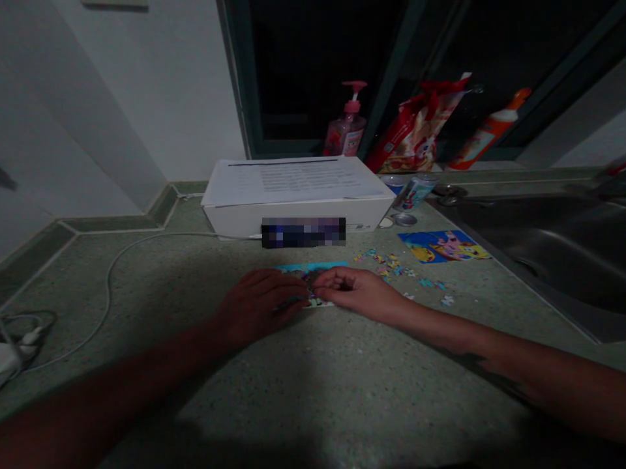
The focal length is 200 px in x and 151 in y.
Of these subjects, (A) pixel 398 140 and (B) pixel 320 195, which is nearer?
(B) pixel 320 195

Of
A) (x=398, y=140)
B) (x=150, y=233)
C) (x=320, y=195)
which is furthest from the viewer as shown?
(x=398, y=140)

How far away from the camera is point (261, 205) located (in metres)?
0.345

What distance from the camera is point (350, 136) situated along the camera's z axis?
0.504m

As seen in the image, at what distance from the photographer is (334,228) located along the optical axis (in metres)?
0.406

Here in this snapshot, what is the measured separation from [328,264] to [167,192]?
45.7cm

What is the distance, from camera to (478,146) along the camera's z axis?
0.609 meters

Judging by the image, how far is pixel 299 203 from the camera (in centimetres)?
35.3

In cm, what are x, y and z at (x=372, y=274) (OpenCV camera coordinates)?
(7.8, 7.1, 28.3)

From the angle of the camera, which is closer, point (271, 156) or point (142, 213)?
point (142, 213)

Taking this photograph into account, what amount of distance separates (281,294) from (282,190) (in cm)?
24.4

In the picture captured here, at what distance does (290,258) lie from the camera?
394 millimetres

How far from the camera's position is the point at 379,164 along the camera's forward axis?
0.601 metres

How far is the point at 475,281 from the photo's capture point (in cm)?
39.4

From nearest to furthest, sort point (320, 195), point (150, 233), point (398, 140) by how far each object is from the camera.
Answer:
1. point (320, 195)
2. point (150, 233)
3. point (398, 140)

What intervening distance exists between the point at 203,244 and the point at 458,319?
43.4 centimetres

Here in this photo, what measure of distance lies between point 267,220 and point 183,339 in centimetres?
26.6

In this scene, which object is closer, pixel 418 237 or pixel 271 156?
pixel 418 237

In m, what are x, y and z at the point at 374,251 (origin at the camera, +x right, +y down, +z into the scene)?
(0.122, 0.046, 0.426)

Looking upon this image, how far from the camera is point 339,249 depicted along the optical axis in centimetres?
42.0

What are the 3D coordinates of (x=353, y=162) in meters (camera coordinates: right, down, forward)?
(0.094, -0.224, 0.486)

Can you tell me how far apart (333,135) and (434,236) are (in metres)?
0.395

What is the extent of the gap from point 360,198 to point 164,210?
17.75 inches
